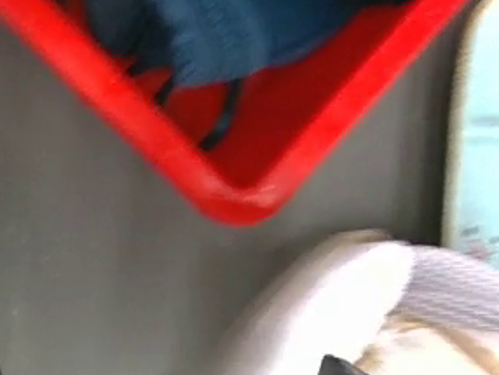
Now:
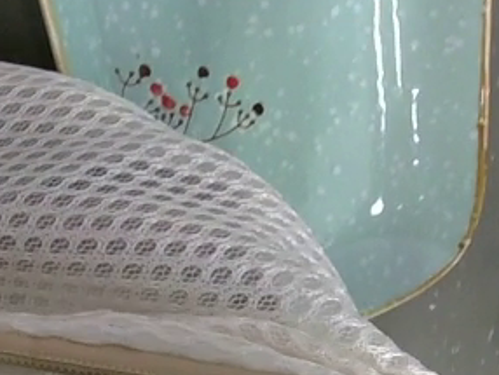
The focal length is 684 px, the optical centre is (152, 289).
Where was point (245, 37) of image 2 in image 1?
out of view
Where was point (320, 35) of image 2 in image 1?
out of view
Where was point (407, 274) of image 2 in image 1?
out of view
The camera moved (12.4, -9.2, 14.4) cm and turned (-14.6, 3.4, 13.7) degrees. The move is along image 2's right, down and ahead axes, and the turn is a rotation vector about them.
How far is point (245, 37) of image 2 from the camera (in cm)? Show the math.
Same point in image 1: out of view, so can't triangulate
Estimated depth: about 20.1 cm
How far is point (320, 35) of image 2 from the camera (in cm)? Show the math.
Same point in image 1: out of view, so can't triangulate
Estimated depth: about 21.0 cm
